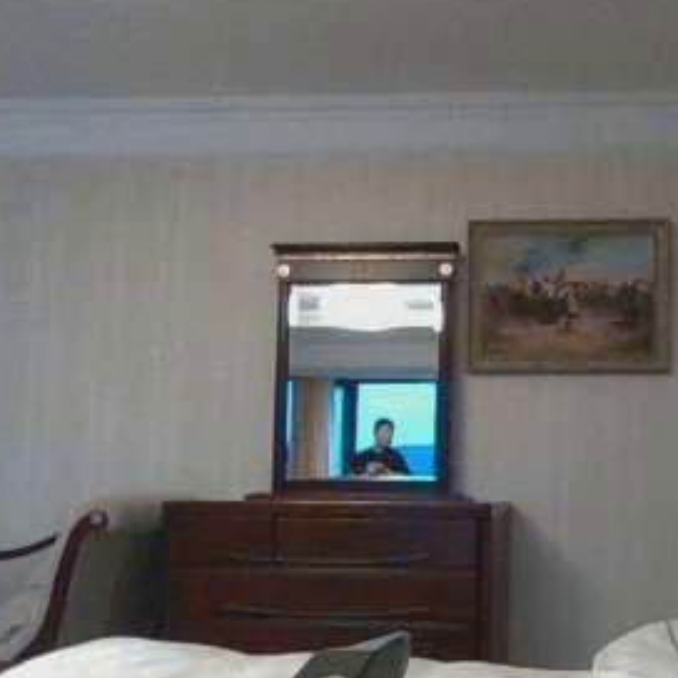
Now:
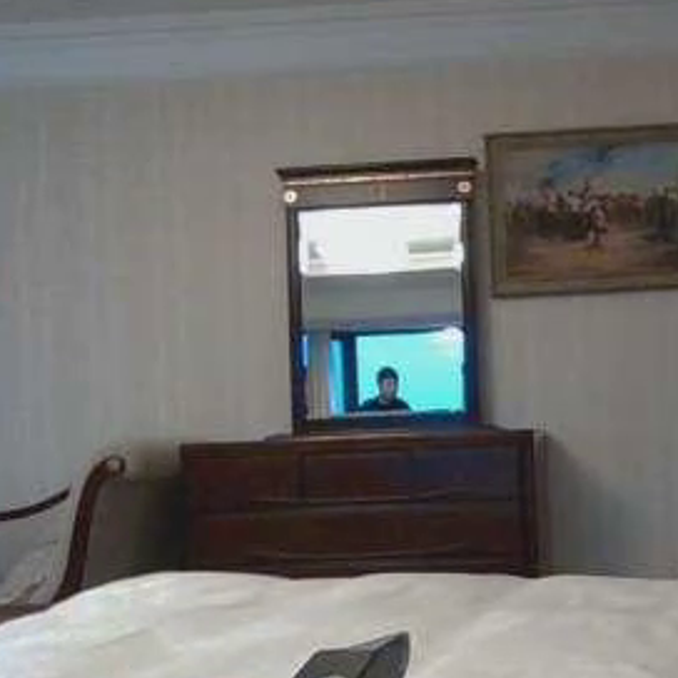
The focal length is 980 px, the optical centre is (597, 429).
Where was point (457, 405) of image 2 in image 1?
[428, 475]
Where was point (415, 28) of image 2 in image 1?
[408, 120]
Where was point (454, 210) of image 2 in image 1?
[436, 290]
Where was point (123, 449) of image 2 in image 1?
[106, 505]
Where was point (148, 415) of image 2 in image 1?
[138, 468]
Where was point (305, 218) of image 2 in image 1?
[297, 291]
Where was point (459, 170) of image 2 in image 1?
[442, 253]
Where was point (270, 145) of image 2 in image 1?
[267, 221]
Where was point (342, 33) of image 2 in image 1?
[341, 121]
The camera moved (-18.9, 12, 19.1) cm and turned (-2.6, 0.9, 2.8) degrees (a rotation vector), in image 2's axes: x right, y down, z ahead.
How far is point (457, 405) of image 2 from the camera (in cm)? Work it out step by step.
Match in image 1: (428, 475)
Lens distortion: small
With the camera's turn undone = (428, 475) rotated by (2.6, -0.9, -2.8) degrees = (414, 439)
Shift in x = 414 - 457 = -43 px
Pixels from centre = 414 - 597 = -183 px
Depth = (focal length * move right - pixels from centre * move ahead) / shift = (980 * (-18.9) - (-183) * 19.1) / (-43) = (-18522 - (-3495.3)) / (-43) = -15026.7 / (-43) = 349.5 cm
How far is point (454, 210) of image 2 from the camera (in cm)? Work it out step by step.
Match in image 1: (436, 290)
Lens distortion: small
With the camera's turn undone = (436, 290) rotated by (2.6, -0.9, -2.8) degrees = (411, 252)
Shift in x = 411 - 454 = -43 px
Pixels from centre = 411 - 597 = -186 px
Depth = (focal length * move right - pixels from centre * move ahead) / shift = (980 * (-18.9) - (-186) * 19.1) / (-43) = (-18522 - (-3552.6)) / (-43) = -14969.4 / (-43) = 348.1 cm
